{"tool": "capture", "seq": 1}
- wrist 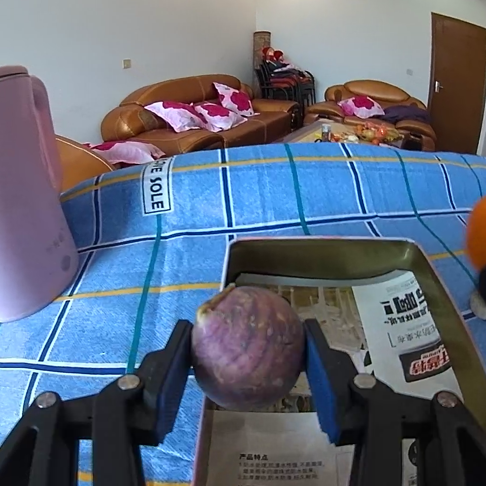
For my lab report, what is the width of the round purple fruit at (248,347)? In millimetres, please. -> 40
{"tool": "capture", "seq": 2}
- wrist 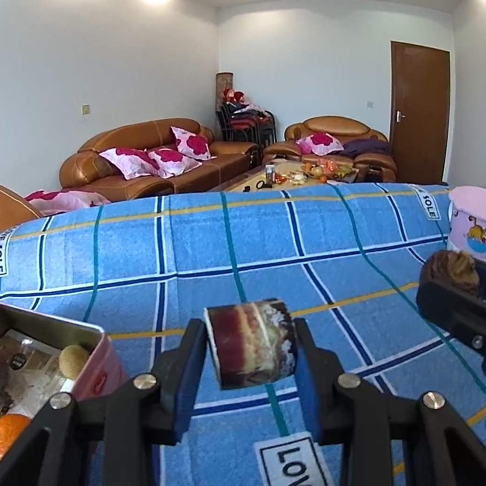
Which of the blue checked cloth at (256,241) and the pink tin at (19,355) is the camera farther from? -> blue checked cloth
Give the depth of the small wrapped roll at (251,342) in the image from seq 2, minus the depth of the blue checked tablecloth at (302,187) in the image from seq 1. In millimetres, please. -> -219
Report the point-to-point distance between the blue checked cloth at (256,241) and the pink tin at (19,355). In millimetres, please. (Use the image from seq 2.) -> 276
